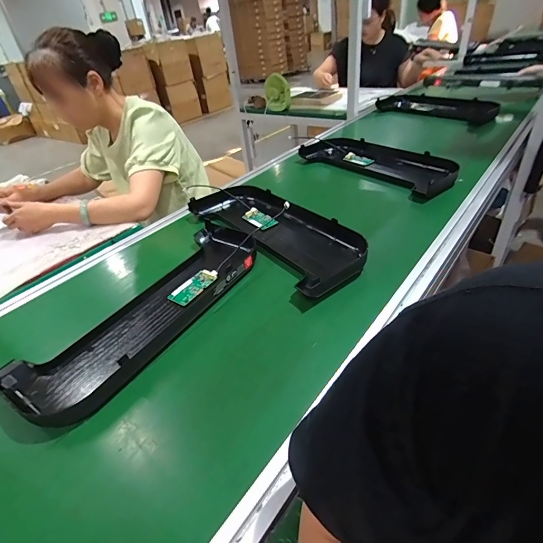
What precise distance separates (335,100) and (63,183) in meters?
1.411

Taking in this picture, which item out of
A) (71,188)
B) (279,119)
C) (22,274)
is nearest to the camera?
(22,274)

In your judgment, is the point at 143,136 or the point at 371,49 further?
the point at 371,49

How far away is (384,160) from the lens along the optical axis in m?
1.084

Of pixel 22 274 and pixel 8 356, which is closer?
pixel 8 356

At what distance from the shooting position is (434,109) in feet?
4.927

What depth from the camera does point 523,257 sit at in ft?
4.769

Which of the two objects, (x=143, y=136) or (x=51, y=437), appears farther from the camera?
(x=143, y=136)

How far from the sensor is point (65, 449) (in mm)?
454

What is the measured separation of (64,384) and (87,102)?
78.0cm

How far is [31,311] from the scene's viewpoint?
69.3 centimetres

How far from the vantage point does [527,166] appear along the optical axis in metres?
1.130

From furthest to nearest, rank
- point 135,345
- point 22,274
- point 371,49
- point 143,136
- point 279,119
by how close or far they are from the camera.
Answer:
point 371,49
point 279,119
point 143,136
point 22,274
point 135,345

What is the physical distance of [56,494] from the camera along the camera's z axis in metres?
0.426

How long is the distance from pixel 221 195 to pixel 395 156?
1.850ft

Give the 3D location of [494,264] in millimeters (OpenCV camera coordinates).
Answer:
(896, -29, 1361)

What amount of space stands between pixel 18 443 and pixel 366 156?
1.107 meters

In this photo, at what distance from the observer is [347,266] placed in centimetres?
62.8

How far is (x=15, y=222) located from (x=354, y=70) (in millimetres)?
1507

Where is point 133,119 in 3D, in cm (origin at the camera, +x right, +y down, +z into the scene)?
(-37.3, -41.2, 91.6)

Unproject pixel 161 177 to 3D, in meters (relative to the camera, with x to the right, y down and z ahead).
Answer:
(-0.313, -0.268, 0.963)

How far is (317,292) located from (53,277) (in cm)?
59.7

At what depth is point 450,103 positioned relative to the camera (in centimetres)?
149.5
